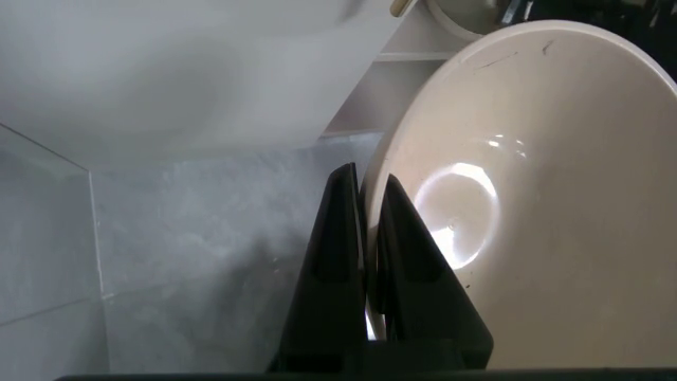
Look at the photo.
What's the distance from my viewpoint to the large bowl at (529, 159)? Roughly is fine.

16cm

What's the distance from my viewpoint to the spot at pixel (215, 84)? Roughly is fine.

34cm

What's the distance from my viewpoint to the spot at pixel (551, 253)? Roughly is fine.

16cm

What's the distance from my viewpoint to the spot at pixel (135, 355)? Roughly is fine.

65cm

